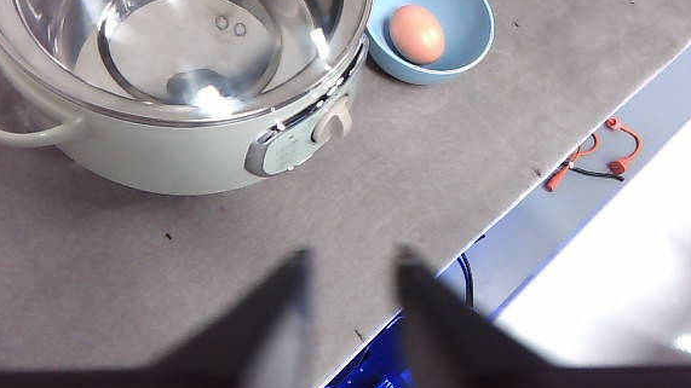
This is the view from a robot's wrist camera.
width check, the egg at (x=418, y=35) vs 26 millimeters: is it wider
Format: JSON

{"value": true}

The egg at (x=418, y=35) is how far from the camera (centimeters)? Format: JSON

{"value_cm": 47.2}

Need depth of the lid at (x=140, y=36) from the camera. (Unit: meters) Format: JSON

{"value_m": 0.418}

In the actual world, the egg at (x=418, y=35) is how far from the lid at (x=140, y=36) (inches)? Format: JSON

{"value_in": 8.8}

